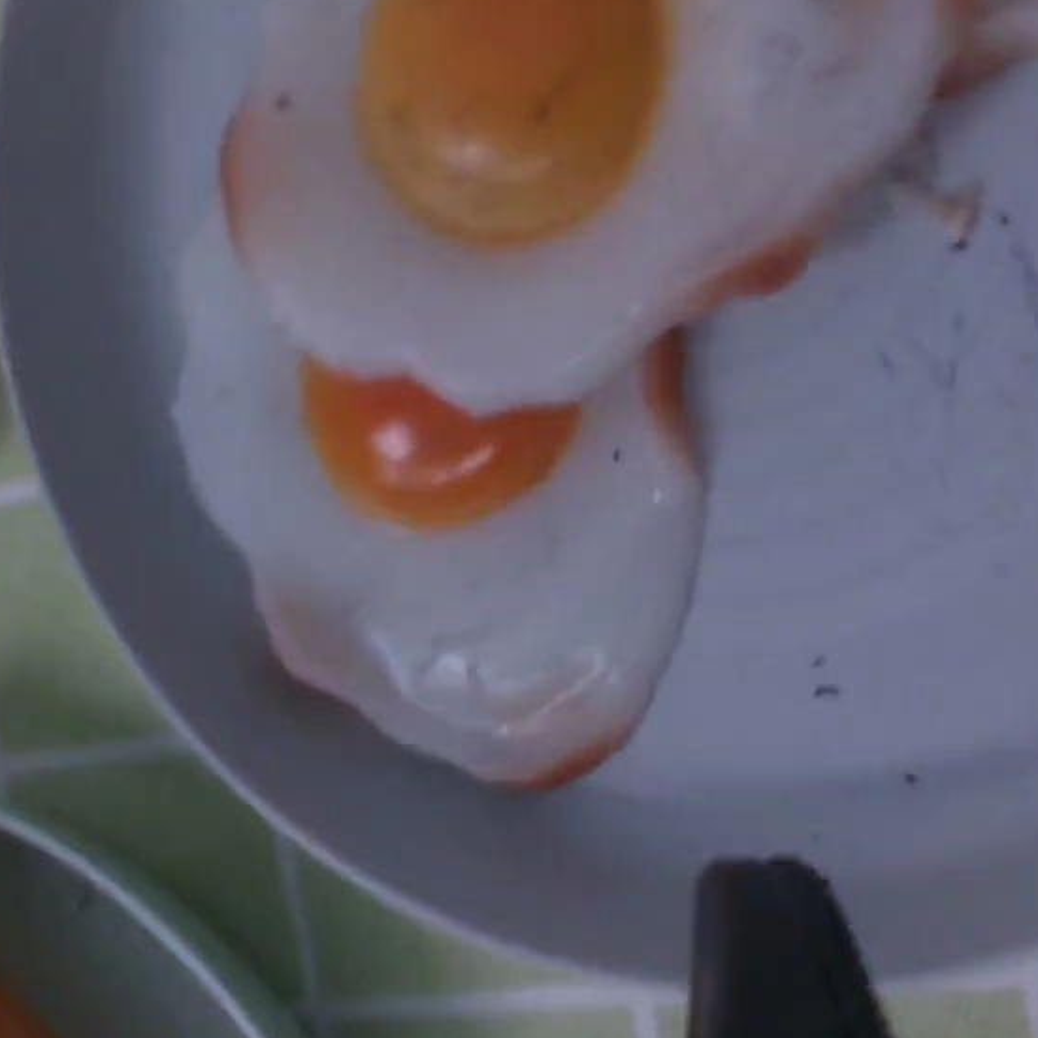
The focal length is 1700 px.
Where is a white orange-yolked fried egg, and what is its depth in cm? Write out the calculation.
Position in the image: (605, 61)
Opposite edges: (225, 142), (901, 142)
Size in pixels = 901 - 225 = 676 px
Physical size ≈ 8.5 cm
Distance = focal length × physical size / size in pixels = 1700 × 8.5 / 676 = 21.4 cm
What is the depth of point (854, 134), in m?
0.193
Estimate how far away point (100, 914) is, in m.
0.261
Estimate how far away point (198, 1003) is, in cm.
25.4
